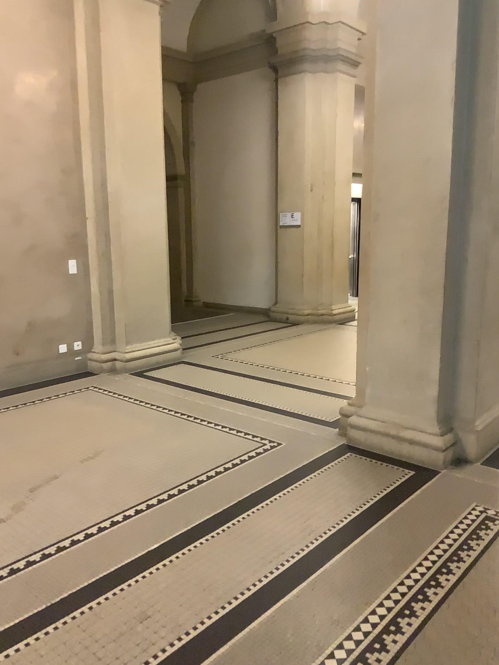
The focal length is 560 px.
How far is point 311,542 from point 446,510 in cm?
83

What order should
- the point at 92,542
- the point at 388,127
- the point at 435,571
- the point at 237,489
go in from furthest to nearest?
the point at 388,127
the point at 237,489
the point at 92,542
the point at 435,571

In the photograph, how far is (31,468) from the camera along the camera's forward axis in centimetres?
366

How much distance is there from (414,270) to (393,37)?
4.88ft

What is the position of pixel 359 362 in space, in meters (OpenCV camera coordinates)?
(0.78, 0.21, 3.99)

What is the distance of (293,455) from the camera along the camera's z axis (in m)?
3.88

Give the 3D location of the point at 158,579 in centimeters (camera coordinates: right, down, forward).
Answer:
(-41, 110, 252)

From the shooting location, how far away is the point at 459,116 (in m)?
3.46

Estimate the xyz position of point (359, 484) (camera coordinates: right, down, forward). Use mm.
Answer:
(661, 915, 3397)

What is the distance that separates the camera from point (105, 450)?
397 centimetres

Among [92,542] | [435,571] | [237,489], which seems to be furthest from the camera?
[237,489]

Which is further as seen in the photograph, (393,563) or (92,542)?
(92,542)

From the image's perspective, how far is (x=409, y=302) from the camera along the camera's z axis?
3.73 m

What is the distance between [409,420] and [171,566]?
1957mm

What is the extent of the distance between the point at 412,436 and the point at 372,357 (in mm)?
596

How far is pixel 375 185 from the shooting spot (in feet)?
12.3

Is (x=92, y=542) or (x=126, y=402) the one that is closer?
(x=92, y=542)

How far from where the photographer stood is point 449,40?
330 cm

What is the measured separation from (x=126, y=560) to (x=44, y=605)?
16.7 inches

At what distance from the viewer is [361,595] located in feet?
7.83

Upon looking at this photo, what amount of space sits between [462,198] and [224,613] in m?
2.79

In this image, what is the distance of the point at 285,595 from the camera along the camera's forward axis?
2.39 metres

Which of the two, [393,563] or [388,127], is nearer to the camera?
[393,563]
